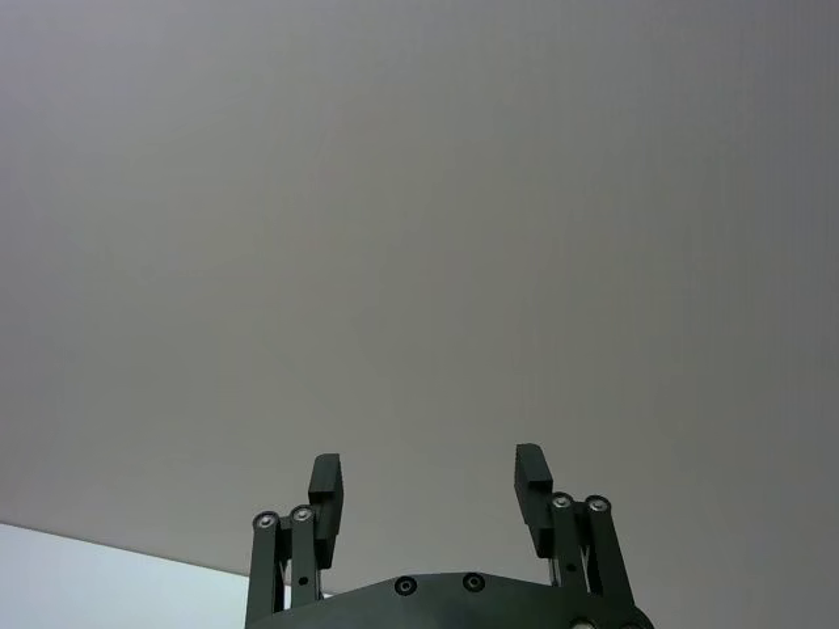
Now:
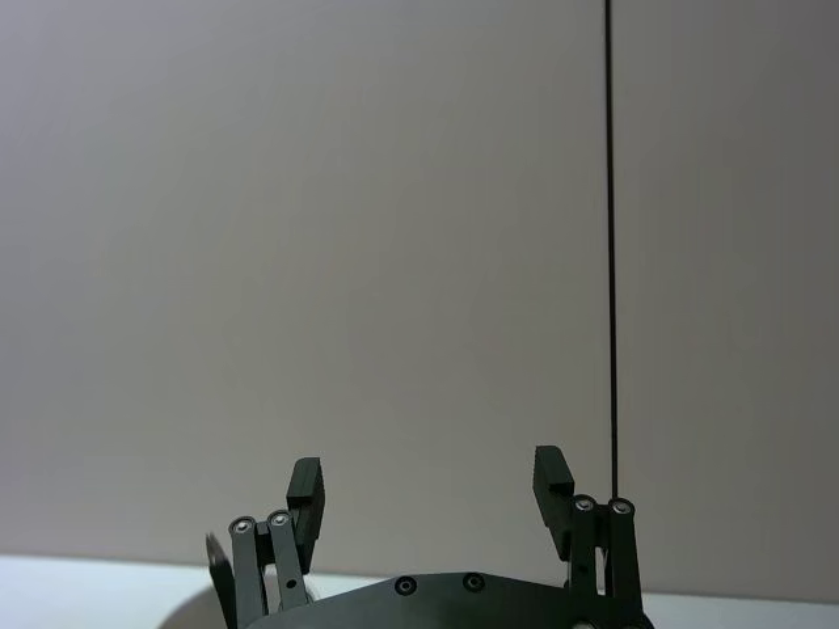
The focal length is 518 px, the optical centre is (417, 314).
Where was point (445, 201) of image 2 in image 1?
[725, 160]
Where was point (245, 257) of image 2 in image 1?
[433, 249]
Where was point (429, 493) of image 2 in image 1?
[669, 554]
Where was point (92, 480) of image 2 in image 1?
[256, 497]
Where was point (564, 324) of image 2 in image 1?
out of view
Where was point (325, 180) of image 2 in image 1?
[544, 143]
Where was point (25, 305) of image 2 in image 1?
[189, 309]
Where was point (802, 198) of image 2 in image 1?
out of view
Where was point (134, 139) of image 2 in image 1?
[301, 113]
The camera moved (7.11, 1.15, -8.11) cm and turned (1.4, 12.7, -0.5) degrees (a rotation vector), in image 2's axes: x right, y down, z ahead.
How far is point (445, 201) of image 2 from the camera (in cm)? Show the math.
In image 1: (725, 160)
Lens distortion: small
Without the rotation = (725, 160) rotated by (-1.4, -12.7, 0.5) degrees = (585, 190)
Disparity in x = 585 - 445 = 140 px
Pixels from centre = 585 - 417 = 168 px
Depth = (focal length · move right - pixels from centre · move ahead) / disparity = (518 · 7.11 - 168 · (-8.11)) / 140 = (3682.98 - (-1362.48)) / 140 = 5045.46 / 140 = 36.0 cm
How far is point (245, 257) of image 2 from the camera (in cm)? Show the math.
In image 1: (433, 249)
Lens distortion: small
Without the rotation = (433, 249) rotated by (-1.4, -12.7, 0.5) degrees = (318, 260)
Disparity in x = 318 - 245 = 73 px
Pixels from centre = 318 - 417 = -99 px
Depth = (focal length · move right - pixels from centre · move ahead) / disparity = (518 · 7.11 - (-99) · (-8.11)) / 73 = (3682.98 - 802.89) / 73 = 2880.09 / 73 = 39.5 cm
